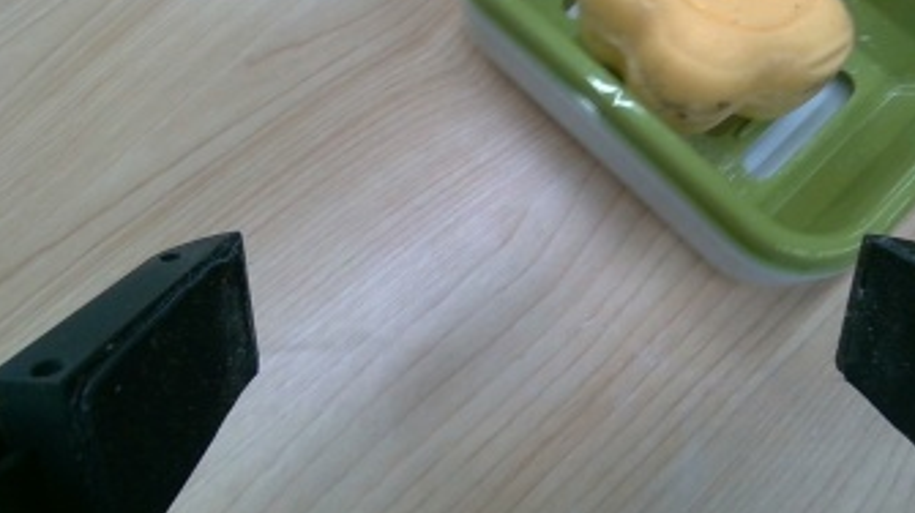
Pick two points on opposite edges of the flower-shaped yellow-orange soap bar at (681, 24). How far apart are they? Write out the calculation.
Actual span ≈ 6.1 cm
Edge pixels: (580, 24), (850, 24)
Span in pixels = 850 - 580 = 270 px
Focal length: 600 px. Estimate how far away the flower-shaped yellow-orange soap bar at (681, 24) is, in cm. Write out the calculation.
Depth = focal length × actual span / span in pixels = 600 × 6.1 / 270 = 13.6 cm
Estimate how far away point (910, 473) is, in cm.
15.0
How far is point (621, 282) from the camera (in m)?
0.17
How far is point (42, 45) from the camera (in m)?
0.19
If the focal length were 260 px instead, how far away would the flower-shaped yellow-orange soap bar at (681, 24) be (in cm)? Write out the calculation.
Depth = focal length × actual span / span in pixels = 260 × 6.1 / 270 = 5.9 cm
